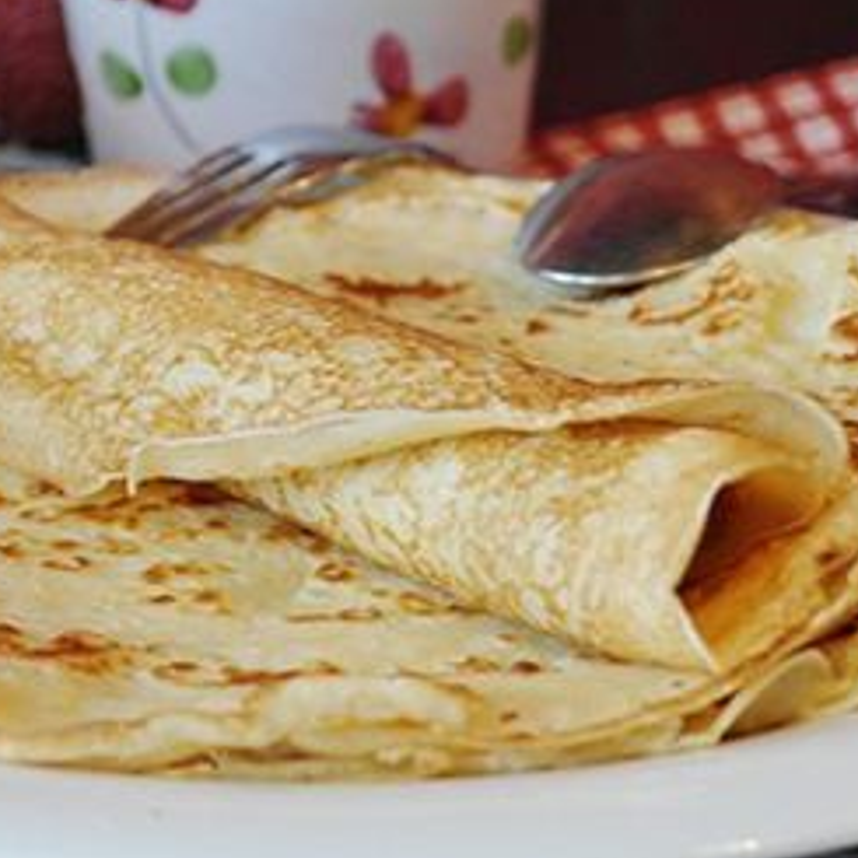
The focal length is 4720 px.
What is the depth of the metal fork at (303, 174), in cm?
65.6
